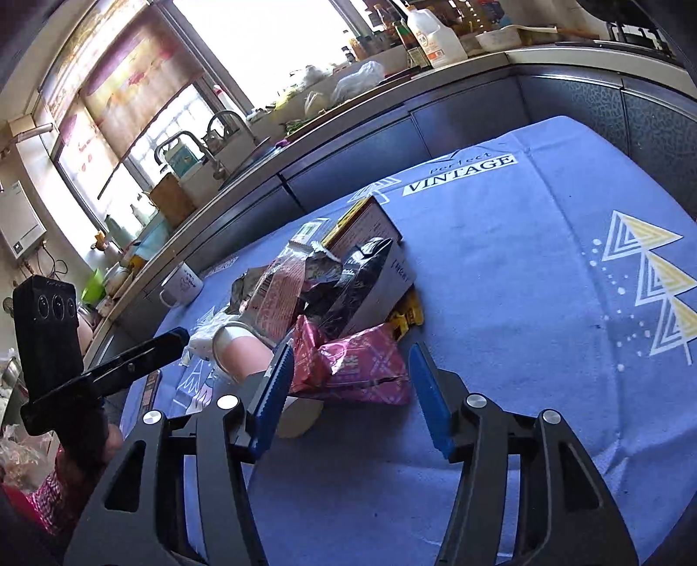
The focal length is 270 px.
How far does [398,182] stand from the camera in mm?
403

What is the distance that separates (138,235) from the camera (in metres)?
1.287

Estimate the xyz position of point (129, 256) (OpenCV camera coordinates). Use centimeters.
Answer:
(-122.8, -16.6, 111.9)

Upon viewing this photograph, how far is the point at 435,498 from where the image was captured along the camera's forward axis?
11.1 centimetres

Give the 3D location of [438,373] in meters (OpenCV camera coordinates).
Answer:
(0.032, 0.032, 0.092)

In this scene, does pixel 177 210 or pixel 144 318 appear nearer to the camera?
pixel 144 318

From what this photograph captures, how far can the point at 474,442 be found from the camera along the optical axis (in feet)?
0.198

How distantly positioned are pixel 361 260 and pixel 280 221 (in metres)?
0.588

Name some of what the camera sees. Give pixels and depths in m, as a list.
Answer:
- shiny pink plastic pack (361, 365): 0.152 m
- worktop (522, 283): 0.169 m

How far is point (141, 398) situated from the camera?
41.5 cm

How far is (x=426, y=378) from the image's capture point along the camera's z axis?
0.305ft

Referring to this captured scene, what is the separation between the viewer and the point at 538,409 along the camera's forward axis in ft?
0.368

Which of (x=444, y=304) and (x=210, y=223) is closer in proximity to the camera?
(x=444, y=304)

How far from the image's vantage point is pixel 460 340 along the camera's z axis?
0.173 metres

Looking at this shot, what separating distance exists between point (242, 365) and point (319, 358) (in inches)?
2.58

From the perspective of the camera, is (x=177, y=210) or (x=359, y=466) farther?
(x=177, y=210)

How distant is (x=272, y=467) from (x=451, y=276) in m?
0.218

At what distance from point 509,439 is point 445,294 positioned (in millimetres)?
153
